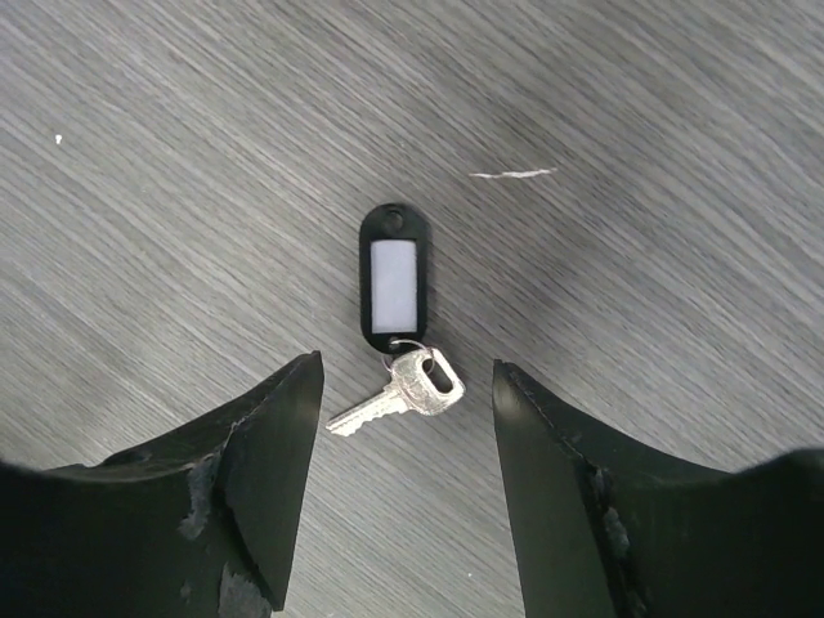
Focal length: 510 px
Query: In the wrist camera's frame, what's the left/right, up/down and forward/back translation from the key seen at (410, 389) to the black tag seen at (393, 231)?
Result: 0.5 cm to the left, 5.2 cm up, 1.6 cm back.
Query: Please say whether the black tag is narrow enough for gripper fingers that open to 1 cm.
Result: No.
